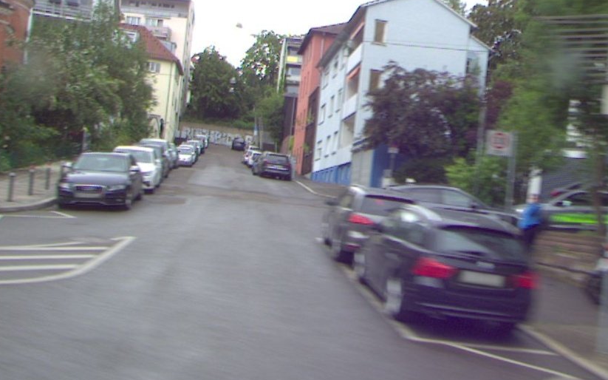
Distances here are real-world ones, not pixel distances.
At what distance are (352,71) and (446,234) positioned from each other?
118 ft

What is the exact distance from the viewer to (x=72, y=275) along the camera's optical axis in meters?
9.55

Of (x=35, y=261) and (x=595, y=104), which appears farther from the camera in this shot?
(x=595, y=104)

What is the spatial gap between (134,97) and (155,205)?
838 inches

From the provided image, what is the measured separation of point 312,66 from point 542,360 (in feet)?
199

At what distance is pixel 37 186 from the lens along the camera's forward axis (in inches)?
908

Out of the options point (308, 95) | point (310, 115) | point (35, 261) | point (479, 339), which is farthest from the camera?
point (308, 95)

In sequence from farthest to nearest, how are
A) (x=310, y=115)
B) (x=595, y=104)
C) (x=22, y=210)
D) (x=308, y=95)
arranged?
(x=308, y=95) → (x=310, y=115) → (x=22, y=210) → (x=595, y=104)

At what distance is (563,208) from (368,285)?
404 inches

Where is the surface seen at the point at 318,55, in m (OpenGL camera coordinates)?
(1.48, 11.76, -67.07)

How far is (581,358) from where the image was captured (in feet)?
26.4

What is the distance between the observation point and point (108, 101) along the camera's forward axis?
32.4 m

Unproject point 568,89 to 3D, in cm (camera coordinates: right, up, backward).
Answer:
(572, 208, -1523)

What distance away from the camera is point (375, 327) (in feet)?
28.1

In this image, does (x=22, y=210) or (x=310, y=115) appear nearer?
(x=22, y=210)

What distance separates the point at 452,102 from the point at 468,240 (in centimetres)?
2352

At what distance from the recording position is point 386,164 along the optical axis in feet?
115

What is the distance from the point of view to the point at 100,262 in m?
10.9

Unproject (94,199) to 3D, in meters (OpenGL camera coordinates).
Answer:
(-5.28, -0.24, -19.46)

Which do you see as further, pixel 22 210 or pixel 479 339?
pixel 22 210

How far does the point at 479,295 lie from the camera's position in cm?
840

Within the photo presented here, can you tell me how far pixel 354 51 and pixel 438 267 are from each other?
38553 millimetres

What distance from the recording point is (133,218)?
18.3 metres
